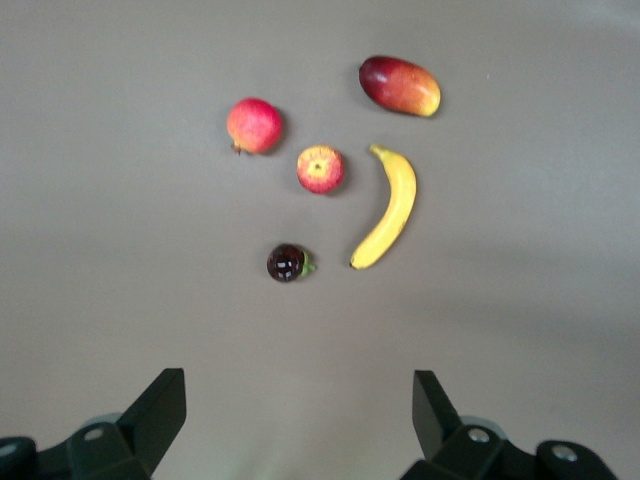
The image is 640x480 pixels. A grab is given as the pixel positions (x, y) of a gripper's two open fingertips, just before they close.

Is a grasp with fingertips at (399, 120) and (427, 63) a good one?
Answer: Yes

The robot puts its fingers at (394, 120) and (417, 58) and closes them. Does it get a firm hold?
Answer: Yes

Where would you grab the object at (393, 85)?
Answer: [[389, 116], [407, 57]]

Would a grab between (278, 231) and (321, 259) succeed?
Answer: No

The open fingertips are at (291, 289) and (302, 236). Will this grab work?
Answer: Yes

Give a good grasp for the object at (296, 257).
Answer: [[273, 242], [306, 280]]

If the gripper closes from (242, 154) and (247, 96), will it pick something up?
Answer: Yes

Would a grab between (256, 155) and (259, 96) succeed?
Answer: Yes

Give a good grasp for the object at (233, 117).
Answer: [[244, 154], [267, 98]]

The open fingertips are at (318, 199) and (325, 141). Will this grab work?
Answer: Yes

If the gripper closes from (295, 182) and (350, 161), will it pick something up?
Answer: Yes

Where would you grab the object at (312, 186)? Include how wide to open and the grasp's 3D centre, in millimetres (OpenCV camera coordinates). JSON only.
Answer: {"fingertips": [[314, 199], [329, 140]], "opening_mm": 89, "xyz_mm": [-2, -111, 583]}

